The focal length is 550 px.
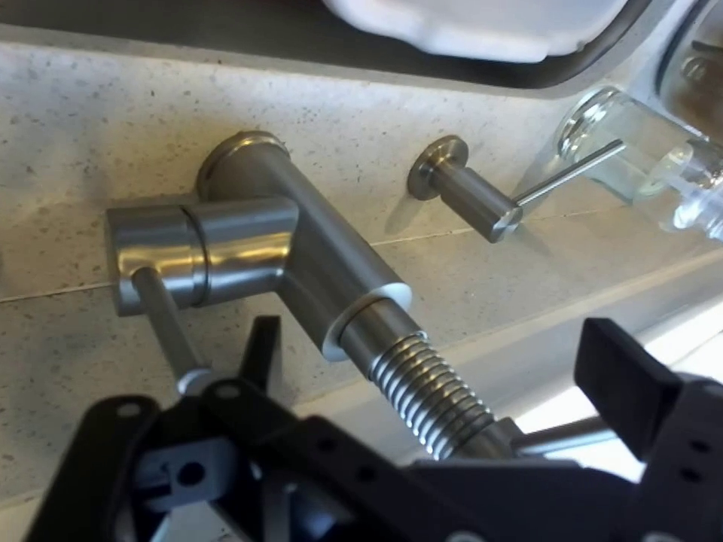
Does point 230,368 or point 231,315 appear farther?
point 231,315

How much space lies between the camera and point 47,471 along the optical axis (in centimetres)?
20.5

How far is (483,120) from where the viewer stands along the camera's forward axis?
0.397m

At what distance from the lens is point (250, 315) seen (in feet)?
1.013

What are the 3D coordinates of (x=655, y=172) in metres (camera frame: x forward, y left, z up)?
(0.434, -0.221, 0.074)

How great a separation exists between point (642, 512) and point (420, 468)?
0.034 m

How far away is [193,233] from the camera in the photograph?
0.697 feet

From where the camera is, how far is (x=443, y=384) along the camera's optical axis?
21.0 cm

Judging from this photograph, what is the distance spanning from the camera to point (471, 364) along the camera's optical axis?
1.198 feet

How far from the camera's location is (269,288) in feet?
0.793

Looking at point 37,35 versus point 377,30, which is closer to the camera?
point 37,35

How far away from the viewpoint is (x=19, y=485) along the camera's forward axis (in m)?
0.196

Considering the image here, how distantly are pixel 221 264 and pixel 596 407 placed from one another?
142 millimetres

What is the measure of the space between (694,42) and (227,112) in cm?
41.9

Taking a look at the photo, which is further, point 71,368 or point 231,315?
point 231,315

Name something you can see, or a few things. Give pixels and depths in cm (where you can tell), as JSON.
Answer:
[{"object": "soap pump", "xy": [470, 191], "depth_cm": 37.3}, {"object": "glass bottle", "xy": [673, 161]}]

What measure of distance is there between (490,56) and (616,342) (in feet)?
0.973

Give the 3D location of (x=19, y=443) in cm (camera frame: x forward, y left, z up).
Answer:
(20.7, 13.3, -6.8)
